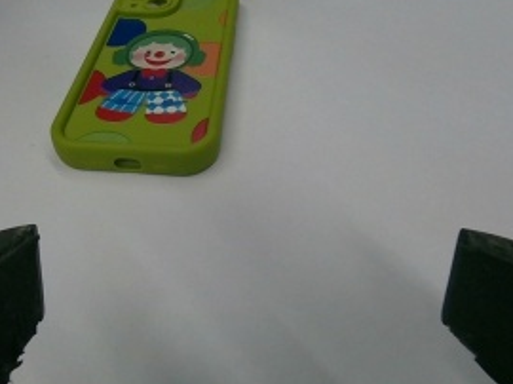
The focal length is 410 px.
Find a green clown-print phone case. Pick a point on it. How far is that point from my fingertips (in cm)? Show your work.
Where the fingertips would meet: at (233, 231), depth ≈ 11.2 cm
Green clown-print phone case: at (141, 113), depth ≈ 18.9 cm
Ahead = object depth − fingertip depth = 18.9 − 11.2 = 7.7 cm
Right of the fingertips ≈ -3.6 cm
Down from the fingertips ≈ -4.9 cm
Straight-line distance = √(ahead² + right² + down²) = √(7.7² + (-3.6)² + (-4.9)²) = 9.8 cm
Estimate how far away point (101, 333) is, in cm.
14.0
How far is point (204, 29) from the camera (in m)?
0.229
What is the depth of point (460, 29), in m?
0.235
